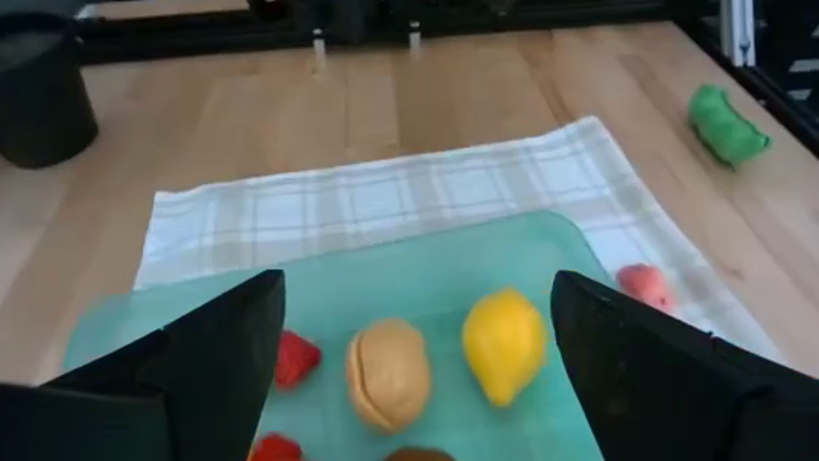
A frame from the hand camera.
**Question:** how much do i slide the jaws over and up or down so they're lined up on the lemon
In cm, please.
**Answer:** Right: 5.4 centimetres / down: 8.8 centimetres

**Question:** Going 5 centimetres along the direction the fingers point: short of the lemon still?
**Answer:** Yes

